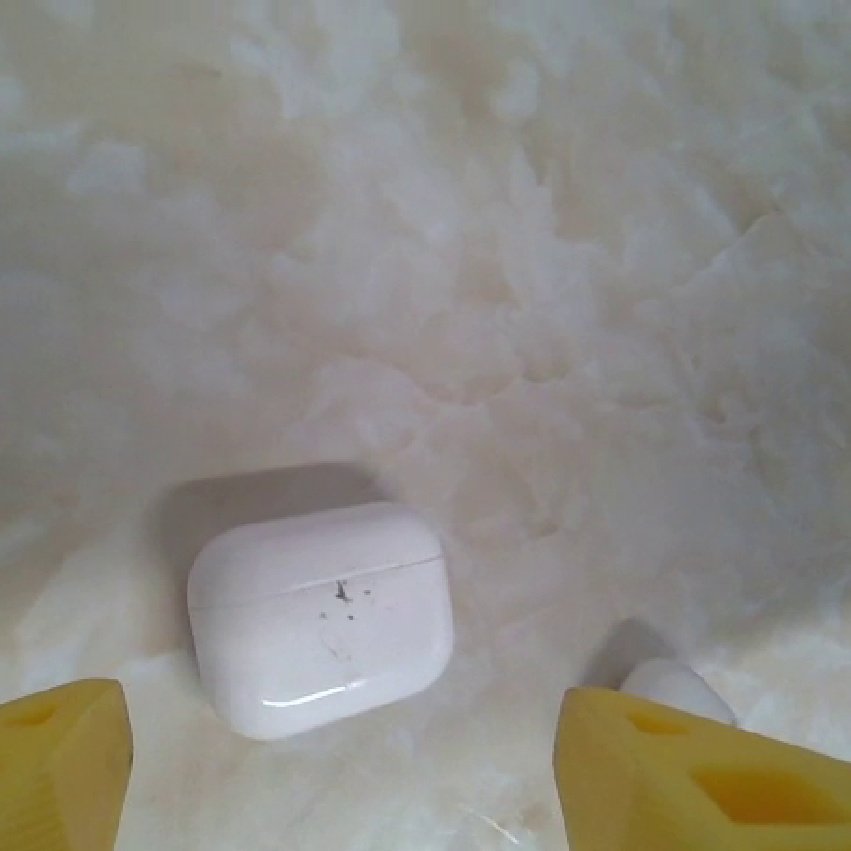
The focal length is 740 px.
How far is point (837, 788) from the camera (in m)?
0.063
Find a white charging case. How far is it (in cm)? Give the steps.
Position in the image: (320, 611)
Endpoints: (194, 644), (448, 598)
Size in pixels = √((448 - 194)² + (644 - 598)²) = 258 px
True size ≈ 5.7 cm
Distance from the camera = focal length × true size / size in pixels = 740 × 5.7 / 258 = 16.3 cm
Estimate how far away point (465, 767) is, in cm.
18.5
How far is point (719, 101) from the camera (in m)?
0.276
